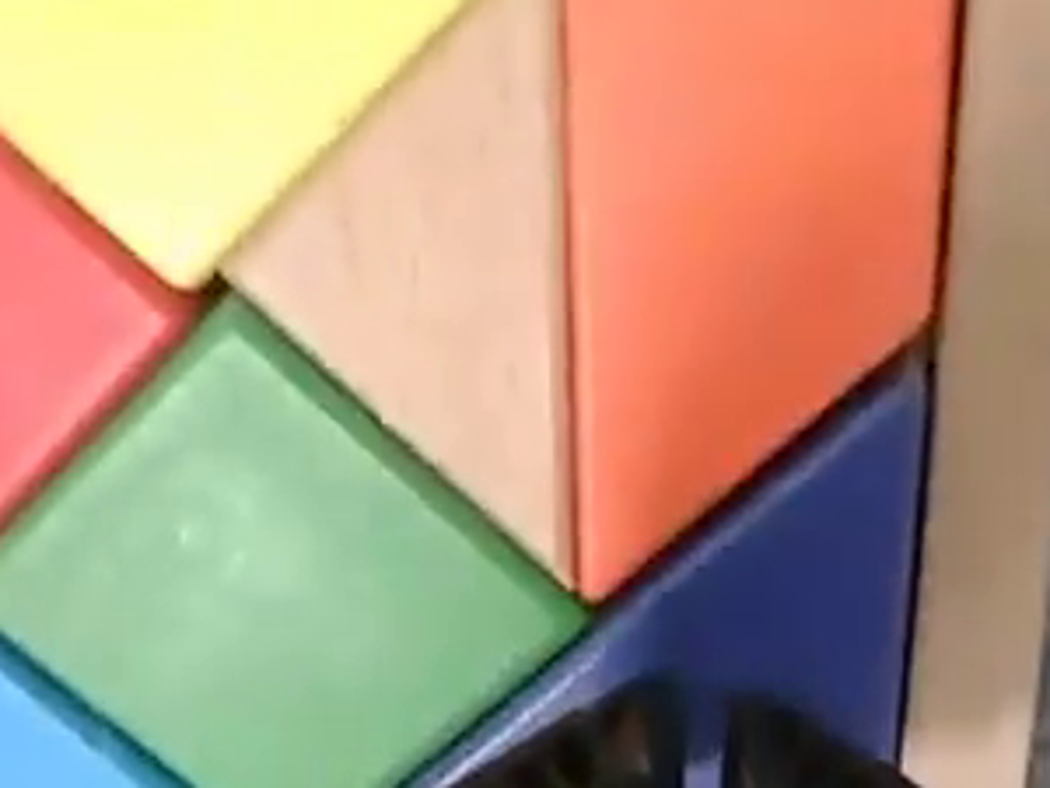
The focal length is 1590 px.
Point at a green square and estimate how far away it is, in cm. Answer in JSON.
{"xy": [267, 569], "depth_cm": 12.0}
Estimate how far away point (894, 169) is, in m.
0.11
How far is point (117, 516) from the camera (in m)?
0.12
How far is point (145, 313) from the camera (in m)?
0.11
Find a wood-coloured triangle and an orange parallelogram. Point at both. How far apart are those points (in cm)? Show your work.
Wood-coloured triangle: at (442, 288), depth ≈ 11.2 cm
Orange parallelogram: at (757, 92), depth ≈ 10.6 cm
Offset in the image plane ≈ 2.5 cm
Depth offset = 11.2 - 10.6 = 0.6 cm
Straight-line distance = √(offset in the image plane² + depth offset²) = √(2.5² + 0.6²) = 2.6 cm
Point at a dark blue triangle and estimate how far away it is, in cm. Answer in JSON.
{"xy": [810, 555], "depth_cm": 12.0}
